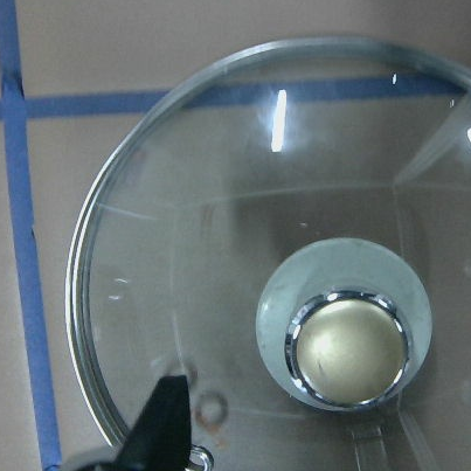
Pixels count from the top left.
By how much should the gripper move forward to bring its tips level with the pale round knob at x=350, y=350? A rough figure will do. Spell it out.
Twenty-five millimetres.
